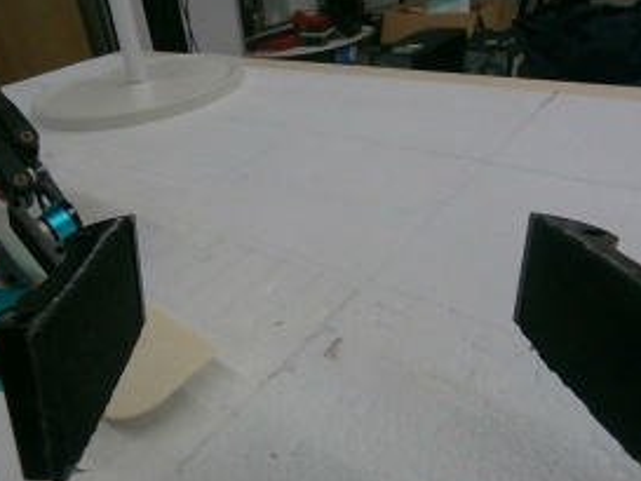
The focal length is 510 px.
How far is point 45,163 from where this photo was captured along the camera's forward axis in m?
0.357

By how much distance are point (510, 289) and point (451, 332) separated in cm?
3.1

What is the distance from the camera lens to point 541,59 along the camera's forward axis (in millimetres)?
1084

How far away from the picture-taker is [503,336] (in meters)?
0.171

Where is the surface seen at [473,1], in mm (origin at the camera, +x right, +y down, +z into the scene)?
(784, -1239, 2666)

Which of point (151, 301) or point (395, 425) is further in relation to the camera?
point (151, 301)

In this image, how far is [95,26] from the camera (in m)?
1.948

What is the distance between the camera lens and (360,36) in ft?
9.845

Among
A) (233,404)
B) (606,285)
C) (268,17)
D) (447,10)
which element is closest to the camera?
(606,285)

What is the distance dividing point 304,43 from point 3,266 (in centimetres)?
289.2

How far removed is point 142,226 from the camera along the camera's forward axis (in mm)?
262

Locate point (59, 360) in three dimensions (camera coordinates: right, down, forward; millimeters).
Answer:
(-36, 17, 68)

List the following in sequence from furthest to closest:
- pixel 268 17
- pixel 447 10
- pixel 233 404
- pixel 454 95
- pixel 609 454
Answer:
pixel 268 17
pixel 447 10
pixel 454 95
pixel 233 404
pixel 609 454

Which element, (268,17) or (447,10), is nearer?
(447,10)

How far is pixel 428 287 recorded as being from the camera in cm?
19.5

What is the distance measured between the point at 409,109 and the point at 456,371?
242 millimetres

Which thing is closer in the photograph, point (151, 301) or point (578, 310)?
point (578, 310)

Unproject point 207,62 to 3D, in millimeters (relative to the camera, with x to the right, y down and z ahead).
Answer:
(-120, -190, 528)

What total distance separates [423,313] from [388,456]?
0.190 ft

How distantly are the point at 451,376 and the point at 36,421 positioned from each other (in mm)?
123

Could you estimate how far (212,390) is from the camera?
0.533 feet

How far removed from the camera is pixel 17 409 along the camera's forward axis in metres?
0.063

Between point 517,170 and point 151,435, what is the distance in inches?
8.33
